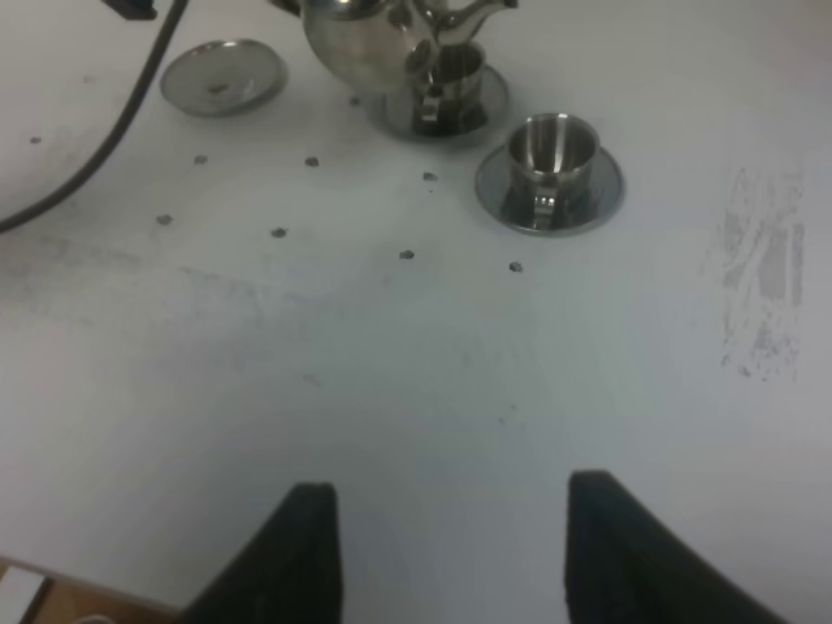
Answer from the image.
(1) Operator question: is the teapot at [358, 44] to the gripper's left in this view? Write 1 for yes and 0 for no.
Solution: 1
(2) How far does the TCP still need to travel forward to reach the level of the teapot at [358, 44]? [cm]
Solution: 37.5 centimeters forward.
